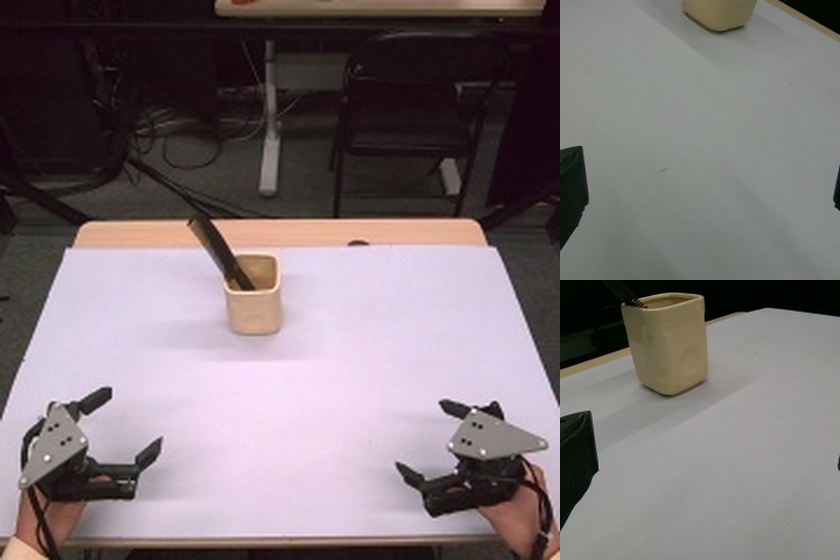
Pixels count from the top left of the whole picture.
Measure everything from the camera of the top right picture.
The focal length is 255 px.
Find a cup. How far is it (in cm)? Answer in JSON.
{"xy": [720, 13], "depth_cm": 31.5}
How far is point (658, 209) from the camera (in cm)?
16.8
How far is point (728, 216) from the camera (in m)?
0.174
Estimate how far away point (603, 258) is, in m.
0.143
